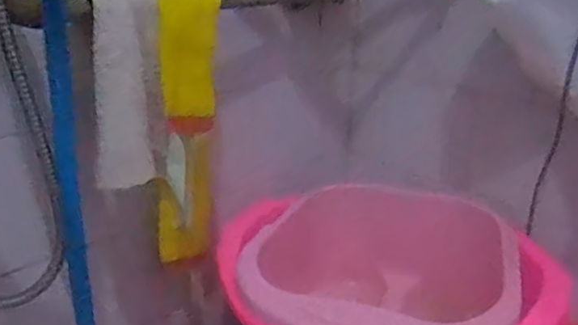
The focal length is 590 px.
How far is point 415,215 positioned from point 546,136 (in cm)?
20.8

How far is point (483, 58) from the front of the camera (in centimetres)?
81.9

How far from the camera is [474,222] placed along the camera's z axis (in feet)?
2.741

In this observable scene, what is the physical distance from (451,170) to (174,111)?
513mm

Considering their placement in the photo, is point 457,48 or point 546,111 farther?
point 457,48

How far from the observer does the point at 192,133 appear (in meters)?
0.638

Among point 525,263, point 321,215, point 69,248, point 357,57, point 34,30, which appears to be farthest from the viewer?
point 357,57

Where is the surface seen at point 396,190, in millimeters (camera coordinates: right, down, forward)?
(154, 40, 843)

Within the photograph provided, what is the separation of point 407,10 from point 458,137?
21.1 centimetres

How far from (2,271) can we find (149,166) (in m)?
0.194

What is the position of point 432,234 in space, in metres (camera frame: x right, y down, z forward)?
(0.209, 0.104, 0.856)

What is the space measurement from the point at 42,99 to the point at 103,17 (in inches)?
3.74

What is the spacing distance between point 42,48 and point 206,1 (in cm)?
18.2

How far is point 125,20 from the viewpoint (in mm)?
570

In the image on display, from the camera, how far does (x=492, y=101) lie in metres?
0.842

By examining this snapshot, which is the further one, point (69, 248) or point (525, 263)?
point (525, 263)

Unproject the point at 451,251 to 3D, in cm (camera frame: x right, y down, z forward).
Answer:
(23.7, 13.0, 85.8)

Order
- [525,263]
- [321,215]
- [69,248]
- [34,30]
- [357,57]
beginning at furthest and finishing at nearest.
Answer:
[357,57], [321,215], [525,263], [69,248], [34,30]

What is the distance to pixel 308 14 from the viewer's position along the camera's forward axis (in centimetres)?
83.6

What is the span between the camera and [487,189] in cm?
91.8

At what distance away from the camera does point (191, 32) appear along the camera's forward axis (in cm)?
62.1

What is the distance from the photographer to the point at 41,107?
1.746ft
